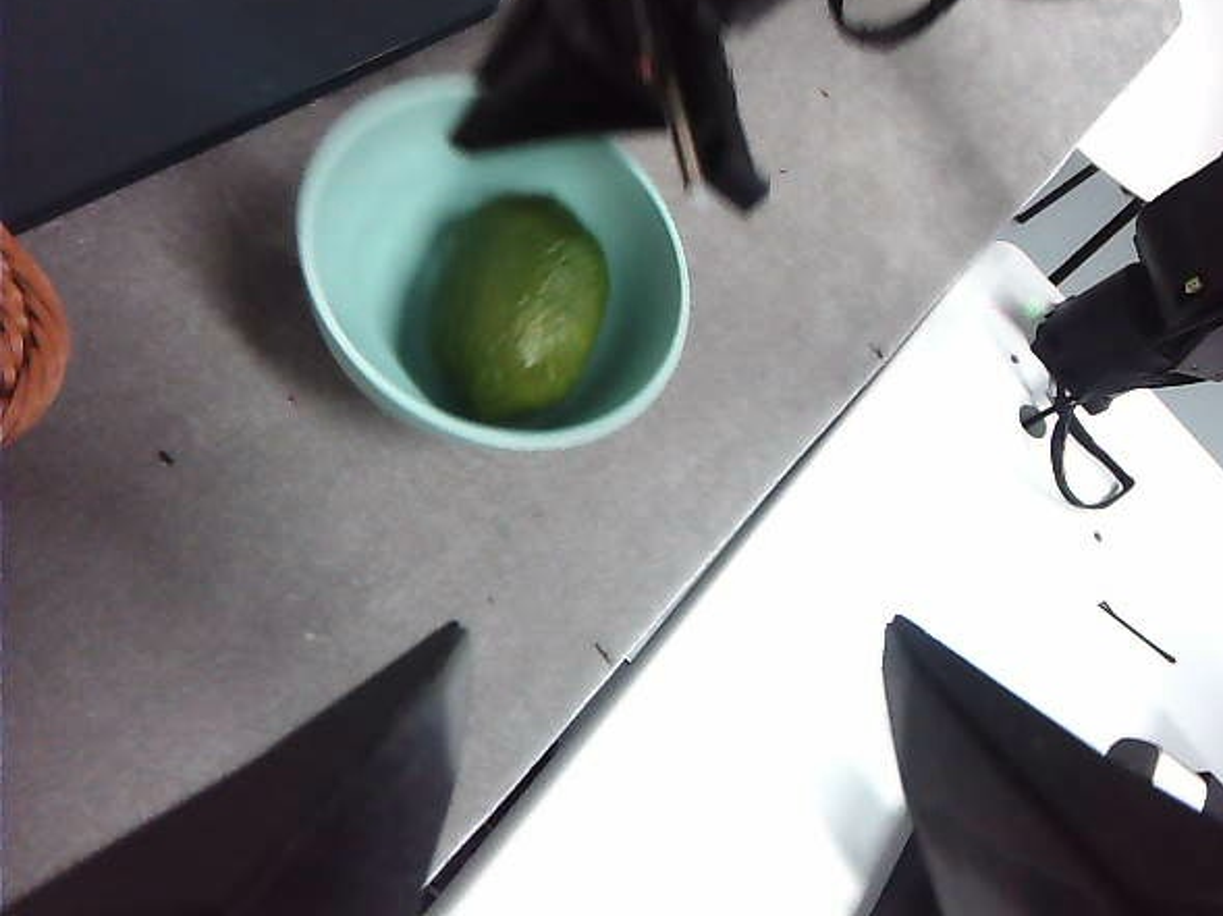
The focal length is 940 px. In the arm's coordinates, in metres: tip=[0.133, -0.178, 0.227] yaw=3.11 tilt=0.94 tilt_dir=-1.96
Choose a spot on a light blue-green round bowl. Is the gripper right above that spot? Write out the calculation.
Light blue-green round bowl: at (376, 169)
Spot straight below the gripper: (385, 814)
Error right in the image ≈ -0.042 m
Error up in the image ≈ 0.187 m
Image right, in the arm's axes = (cos(yaw), sin(yaw)) = (cos(3.11), sin(3.11)) = (-1.000, 0.032)
Image up, in the arm's axes = (-sin(yaw), cos(yaw)) = (-0.032, -1.000)
Move = error right · image right + error up · image up = -0.042 · (-1.000, 0.032) + 0.187 · (-0.032, -1.000) = (0.036, -0.188) m
New position = tip + move = (0.133, -0.178) + (0.036, -0.188) = (0.169, -0.366) m
Distance to move = √(0.036² + (-0.188)²) = 0.191 m
Lined up (within 0.02 m)? 0.191 ≥ 0.02, so no
